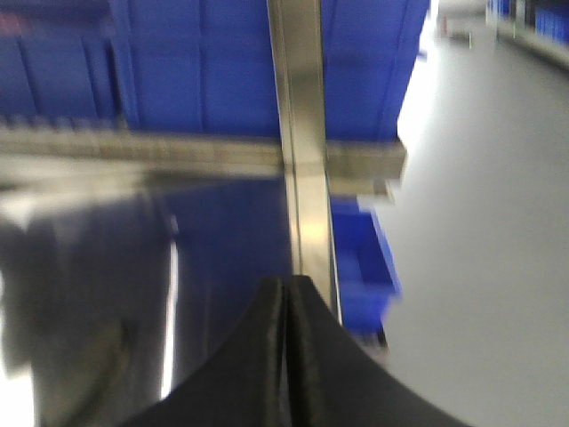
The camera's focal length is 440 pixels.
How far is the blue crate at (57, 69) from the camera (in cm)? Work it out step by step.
True span ~ 13.8 cm
Edge pixels: (57, 37), (57, 118)
Span in the image = 118 - 37 = 81 px
Distance from the camera = focal length * true span / span in the image = 440 * 13.8 / 81 = 75.0 cm
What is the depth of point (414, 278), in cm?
168.3
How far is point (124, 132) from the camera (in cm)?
68.6
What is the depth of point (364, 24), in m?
0.63
